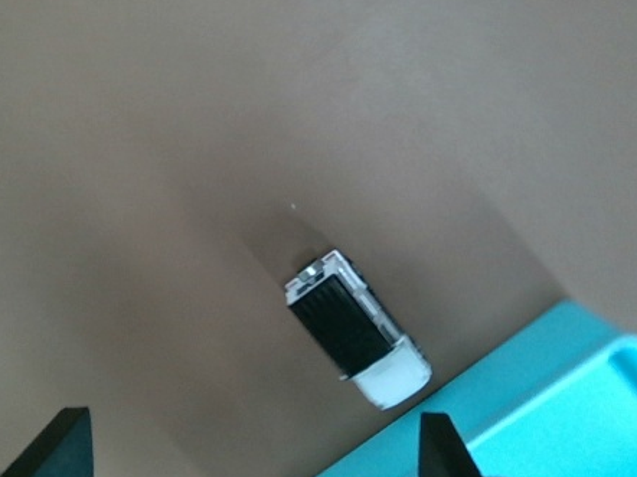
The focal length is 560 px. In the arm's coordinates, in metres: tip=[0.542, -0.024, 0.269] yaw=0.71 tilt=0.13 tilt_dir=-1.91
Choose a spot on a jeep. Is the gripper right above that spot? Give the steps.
Jeep: at (355, 333)
Spot straight below the gripper: (321, 234)
Offset right in the image ≈ 0.028 m
Offset up in the image ≈ -0.058 m
Image right, in the arm's axes = (cos(yaw), sin(yaw)) = (cos(0.71), sin(0.71)) = (0.758, 0.652)
Image up, in the arm's axes = (-sin(yaw), cos(yaw)) = (-0.652, 0.758)
Move = offset right × image right + offset up × image up = 0.028 × (0.758, 0.652) + (-0.058) × (-0.652, 0.758) = (0.059, -0.026) m
New position = tip + move = (0.542, -0.024) + (0.059, -0.026) = (0.601, -0.050) m
Distance to move = √(0.059² + (-0.026)²) = 0.064 m
Lined up (within 0.02 m)? 0.064 ≥ 0.02, so no
